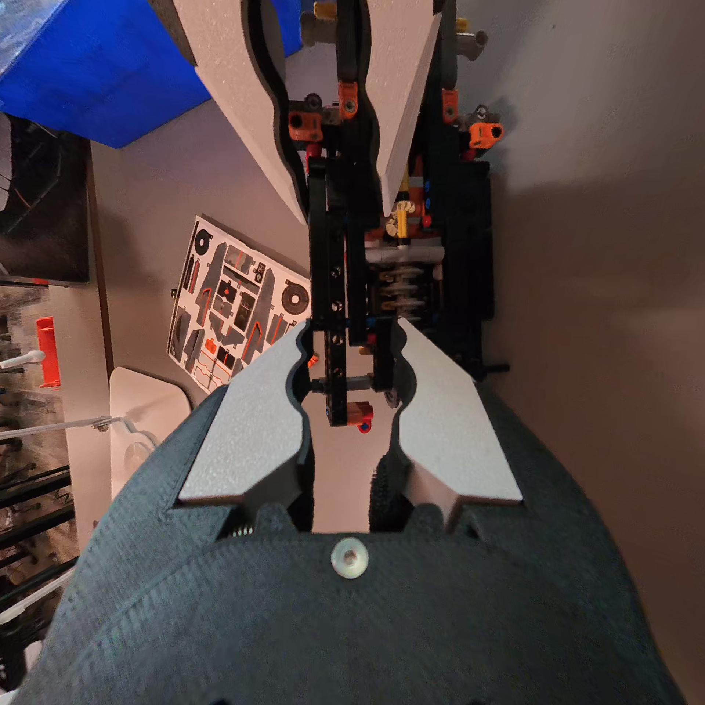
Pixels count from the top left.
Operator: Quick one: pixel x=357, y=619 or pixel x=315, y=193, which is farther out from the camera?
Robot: pixel x=315, y=193
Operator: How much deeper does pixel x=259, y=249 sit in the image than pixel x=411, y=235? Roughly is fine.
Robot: roughly 0.10 m
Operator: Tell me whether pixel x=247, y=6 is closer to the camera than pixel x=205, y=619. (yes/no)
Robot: no
